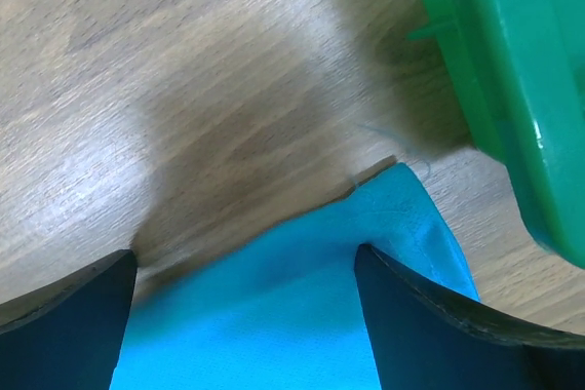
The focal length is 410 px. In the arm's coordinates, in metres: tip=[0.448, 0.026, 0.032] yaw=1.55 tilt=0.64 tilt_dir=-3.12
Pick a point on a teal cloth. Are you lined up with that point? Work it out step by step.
Teal cloth: pixel (257, 367)
Where the gripper would land if it went straight down: (244, 257)
Gap right in the image ≈ 0.004 m
Gap up in the image ≈ -0.049 m
Image right, in the arm's axes = (cos(yaw), sin(yaw)) = (cos(1.55), sin(1.55)) = (0.021, 1.000)
Image up, in the arm's axes = (-sin(yaw), cos(yaw)) = (-1.000, 0.021)
Move = gap right × image right + gap up × image up = 0.004 × (0.021, 1.000) + (-0.049) × (-1.000, 0.021) = (0.049, 0.003) m
New position = tip + move = (0.448, 0.026) + (0.049, 0.003) = (0.497, 0.029) m
Length of the move = √(0.049² + 0.003²) = 0.049 m
Lined up (within 0.02 m)? 0.049 ≥ 0.02, so no
